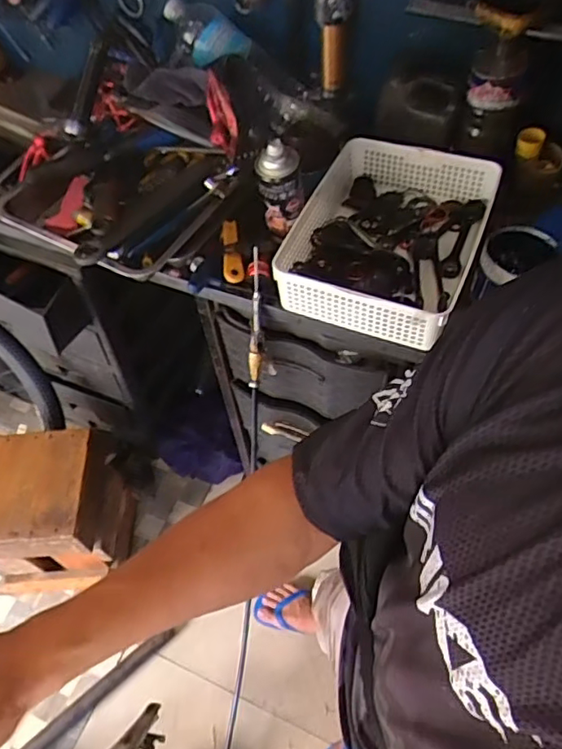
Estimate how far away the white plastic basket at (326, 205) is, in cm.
84.2
